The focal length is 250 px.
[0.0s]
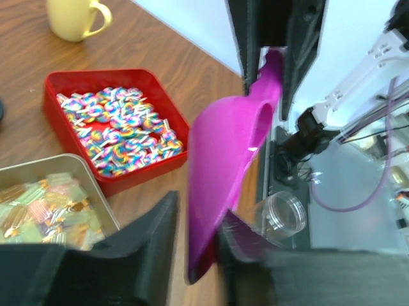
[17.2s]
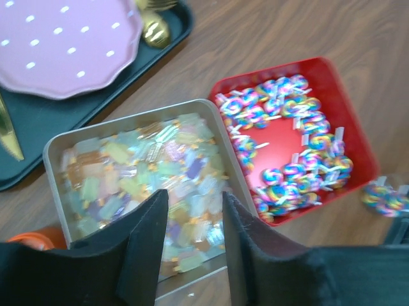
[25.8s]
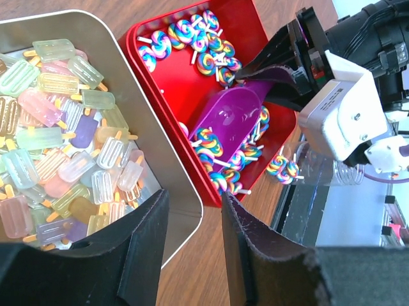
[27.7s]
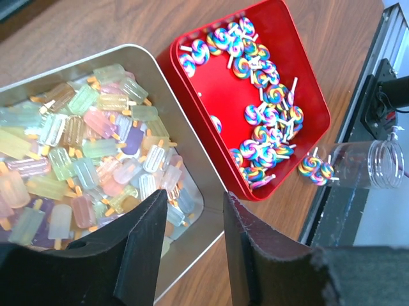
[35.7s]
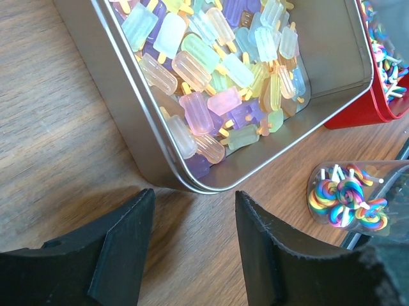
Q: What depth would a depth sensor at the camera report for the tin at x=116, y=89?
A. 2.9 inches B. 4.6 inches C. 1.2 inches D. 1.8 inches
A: B
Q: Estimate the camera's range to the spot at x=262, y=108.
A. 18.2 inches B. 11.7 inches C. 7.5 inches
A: C
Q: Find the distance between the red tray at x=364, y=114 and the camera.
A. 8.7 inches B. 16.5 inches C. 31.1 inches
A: A
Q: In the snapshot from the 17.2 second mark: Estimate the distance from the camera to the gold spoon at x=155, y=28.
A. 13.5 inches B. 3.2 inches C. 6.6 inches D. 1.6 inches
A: A
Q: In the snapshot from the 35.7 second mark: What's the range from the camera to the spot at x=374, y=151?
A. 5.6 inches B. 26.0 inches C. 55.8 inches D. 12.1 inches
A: D
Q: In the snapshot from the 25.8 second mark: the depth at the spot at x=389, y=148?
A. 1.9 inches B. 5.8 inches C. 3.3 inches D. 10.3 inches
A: B
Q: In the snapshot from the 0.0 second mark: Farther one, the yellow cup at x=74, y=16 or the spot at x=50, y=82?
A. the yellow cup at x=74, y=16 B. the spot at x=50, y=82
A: A
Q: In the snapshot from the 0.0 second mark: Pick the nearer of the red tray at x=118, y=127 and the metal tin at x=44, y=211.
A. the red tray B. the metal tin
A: B
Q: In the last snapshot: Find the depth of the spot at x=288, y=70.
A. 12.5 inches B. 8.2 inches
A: B
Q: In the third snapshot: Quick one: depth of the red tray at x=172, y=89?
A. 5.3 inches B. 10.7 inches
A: B
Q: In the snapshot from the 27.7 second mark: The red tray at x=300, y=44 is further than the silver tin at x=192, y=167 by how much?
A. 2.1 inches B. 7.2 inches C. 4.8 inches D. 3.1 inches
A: A
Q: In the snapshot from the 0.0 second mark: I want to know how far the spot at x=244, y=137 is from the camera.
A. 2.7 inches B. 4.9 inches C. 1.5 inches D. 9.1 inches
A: B
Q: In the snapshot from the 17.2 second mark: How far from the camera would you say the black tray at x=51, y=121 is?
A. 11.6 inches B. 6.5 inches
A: A
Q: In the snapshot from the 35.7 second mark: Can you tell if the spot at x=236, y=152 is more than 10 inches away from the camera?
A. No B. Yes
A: A
